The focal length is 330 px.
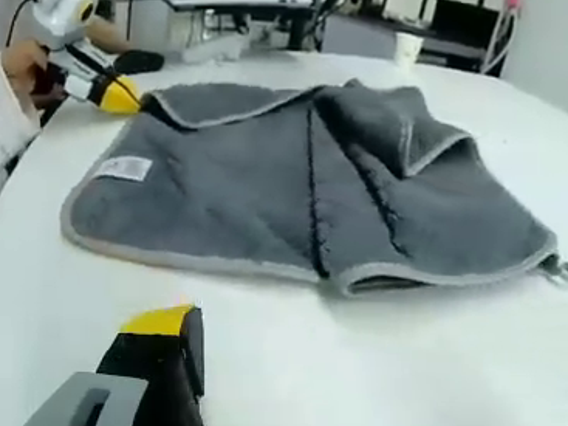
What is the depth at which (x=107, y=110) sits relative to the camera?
0.331 metres

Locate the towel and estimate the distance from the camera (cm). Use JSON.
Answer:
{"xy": [285, 191], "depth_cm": 24.8}

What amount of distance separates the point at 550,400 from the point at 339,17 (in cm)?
294.5

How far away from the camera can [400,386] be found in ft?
0.439

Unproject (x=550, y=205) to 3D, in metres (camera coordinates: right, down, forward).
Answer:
(0.274, 0.001, 0.260)

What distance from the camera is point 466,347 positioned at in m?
0.147

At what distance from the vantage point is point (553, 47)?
1.660 m

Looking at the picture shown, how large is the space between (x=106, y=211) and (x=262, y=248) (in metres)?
0.120

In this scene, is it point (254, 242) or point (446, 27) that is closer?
point (254, 242)

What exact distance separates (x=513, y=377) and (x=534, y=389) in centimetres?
1.5

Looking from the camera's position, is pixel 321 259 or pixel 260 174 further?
pixel 260 174

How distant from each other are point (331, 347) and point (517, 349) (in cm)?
10.6

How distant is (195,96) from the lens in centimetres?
36.7

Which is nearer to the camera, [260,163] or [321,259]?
[321,259]

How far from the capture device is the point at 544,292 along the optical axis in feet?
0.560

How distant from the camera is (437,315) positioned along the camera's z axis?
16.7 cm

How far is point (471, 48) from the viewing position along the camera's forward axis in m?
2.174

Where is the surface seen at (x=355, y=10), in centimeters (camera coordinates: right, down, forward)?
(58.5, -193.5, 265.4)
